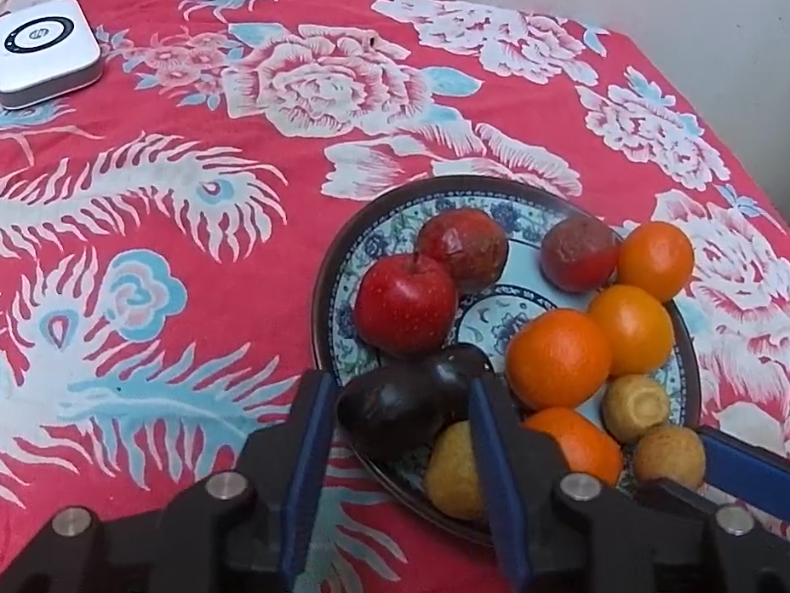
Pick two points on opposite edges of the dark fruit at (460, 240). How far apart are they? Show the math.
Physical size ≈ 2.9 cm
Edges: (435, 216), (498, 277)
Apparent size = √((498 − 435)² + (277 − 216)²) = 88 px
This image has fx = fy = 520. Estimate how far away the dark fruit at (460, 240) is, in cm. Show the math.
Depth = focal length × physical size / apparent size = 520 × 2.9 / 88 = 17.1 cm
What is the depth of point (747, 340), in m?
0.215
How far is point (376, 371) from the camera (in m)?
0.128
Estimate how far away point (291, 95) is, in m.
0.246
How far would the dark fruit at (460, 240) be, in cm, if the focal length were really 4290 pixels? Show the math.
Depth = focal length × physical size / apparent size = 4290 × 2.9 / 88 = 141.4 cm
